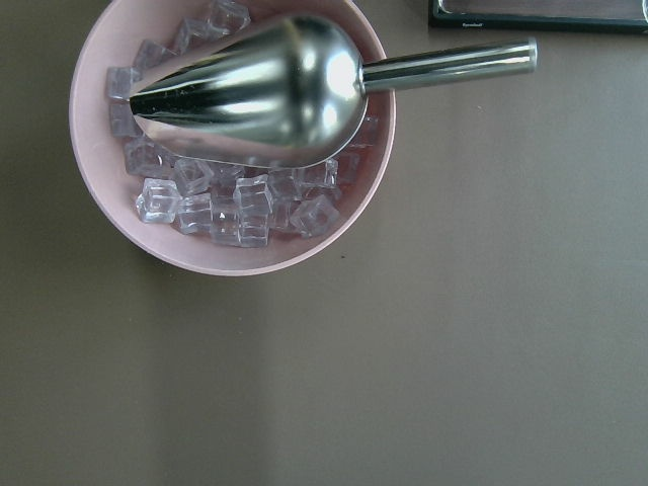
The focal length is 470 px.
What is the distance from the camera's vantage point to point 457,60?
0.26 meters

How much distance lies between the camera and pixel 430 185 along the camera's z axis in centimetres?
37.9

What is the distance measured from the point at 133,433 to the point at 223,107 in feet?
0.92

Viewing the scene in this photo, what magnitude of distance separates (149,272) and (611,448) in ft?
1.33

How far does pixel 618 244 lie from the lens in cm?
38.0

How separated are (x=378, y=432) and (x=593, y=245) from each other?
233 mm

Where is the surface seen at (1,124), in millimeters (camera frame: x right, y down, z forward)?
(-263, -96, 379)

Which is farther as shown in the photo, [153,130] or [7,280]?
[7,280]

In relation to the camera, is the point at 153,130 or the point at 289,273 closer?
the point at 153,130

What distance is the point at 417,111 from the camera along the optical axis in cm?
37.7

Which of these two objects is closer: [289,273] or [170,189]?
[170,189]

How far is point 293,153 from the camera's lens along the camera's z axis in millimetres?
289

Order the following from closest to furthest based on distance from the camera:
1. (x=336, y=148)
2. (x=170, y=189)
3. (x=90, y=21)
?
(x=336, y=148)
(x=170, y=189)
(x=90, y=21)

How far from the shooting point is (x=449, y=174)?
14.91 inches

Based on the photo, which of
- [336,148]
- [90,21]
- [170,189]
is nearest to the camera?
[336,148]

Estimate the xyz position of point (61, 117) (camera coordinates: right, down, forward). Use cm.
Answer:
(-21.4, -10.0, 37.9)

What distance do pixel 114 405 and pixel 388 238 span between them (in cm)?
26.3

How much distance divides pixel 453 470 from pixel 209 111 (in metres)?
0.34

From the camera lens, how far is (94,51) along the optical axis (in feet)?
0.95

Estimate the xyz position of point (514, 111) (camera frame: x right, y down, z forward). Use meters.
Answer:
(0.153, -0.104, 0.377)

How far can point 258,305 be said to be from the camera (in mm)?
383

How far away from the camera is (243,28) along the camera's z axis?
0.29m

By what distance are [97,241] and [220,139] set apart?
16.2cm
